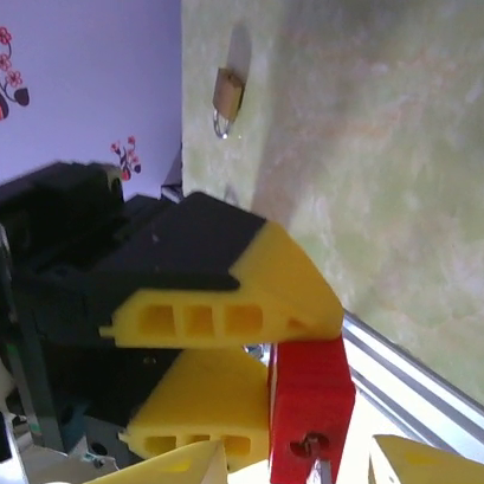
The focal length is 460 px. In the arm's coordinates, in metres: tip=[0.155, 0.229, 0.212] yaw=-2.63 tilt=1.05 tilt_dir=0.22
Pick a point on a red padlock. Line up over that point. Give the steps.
Red padlock: at (313, 392)
Spot straight below the gripper: right of the picture
Error right in the picture ~ -0.019 m
Error up in the picture ~ 0.004 m
Picture right, in the arm's axes = (cos(yaw), sin(yaw)) = (cos(-2.63), sin(-2.63)) = (-0.872, -0.490)
Picture up, in the arm's axes = (-sin(yaw), cos(yaw)) = (0.490, -0.872)
Move = error right * picture right + error up * picture up = -0.019 * (-0.872, -0.490) + 0.004 * (0.490, -0.872) = (0.019, 0.006) m
Goal = tip + move = (0.155, 0.229) + (0.019, 0.006) = (0.174, 0.235) m
Distance to move = sqrt(0.019**2 + 0.006**2) = 0.01992 m
Lined up before the move (within 0.02 m)? 0.01992 < 0.02, so yes
